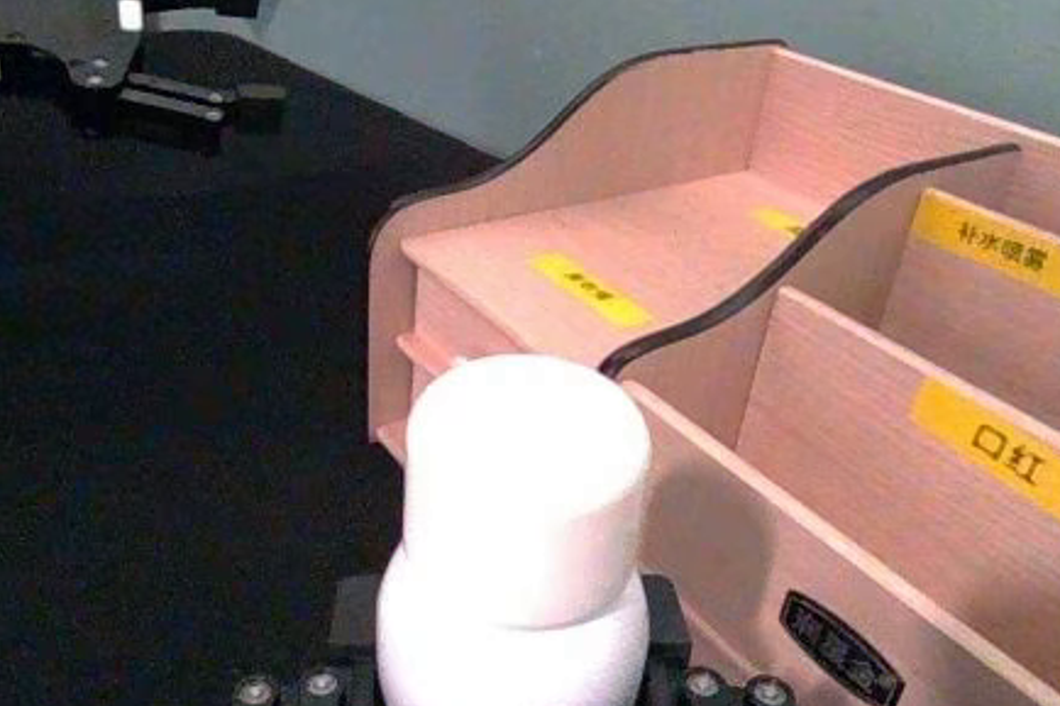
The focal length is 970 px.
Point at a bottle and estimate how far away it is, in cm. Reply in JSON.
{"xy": [511, 631], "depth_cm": 12.6}
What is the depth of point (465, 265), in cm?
31.7
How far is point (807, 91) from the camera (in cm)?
38.0
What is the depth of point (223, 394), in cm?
38.8
